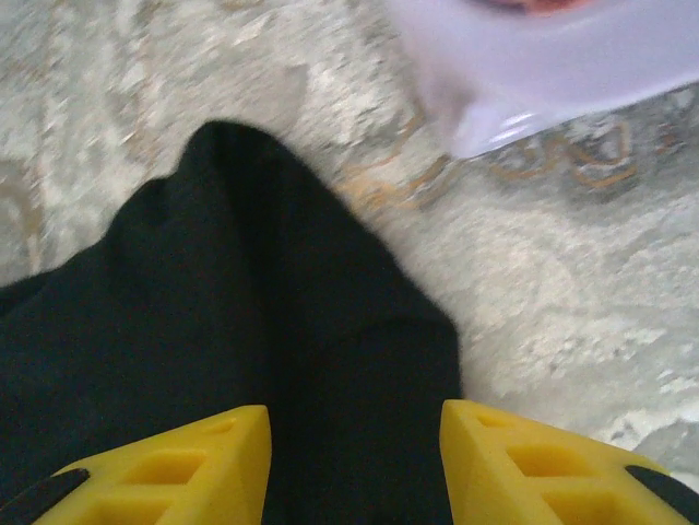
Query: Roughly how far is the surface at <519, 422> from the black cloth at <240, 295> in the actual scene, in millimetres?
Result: Roughly 80 millimetres in a straight line.
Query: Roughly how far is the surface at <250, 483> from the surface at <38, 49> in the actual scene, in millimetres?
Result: Roughly 160 millimetres in a straight line.
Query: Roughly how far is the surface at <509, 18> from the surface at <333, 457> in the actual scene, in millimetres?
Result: Roughly 131 millimetres in a straight line.
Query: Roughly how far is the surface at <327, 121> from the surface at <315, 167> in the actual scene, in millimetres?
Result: Roughly 14 millimetres in a straight line.
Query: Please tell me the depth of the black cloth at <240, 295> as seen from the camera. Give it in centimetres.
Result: Depth: 12.4 centimetres.
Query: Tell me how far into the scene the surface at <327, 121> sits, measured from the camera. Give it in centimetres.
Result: Maybe 12.9 centimetres.
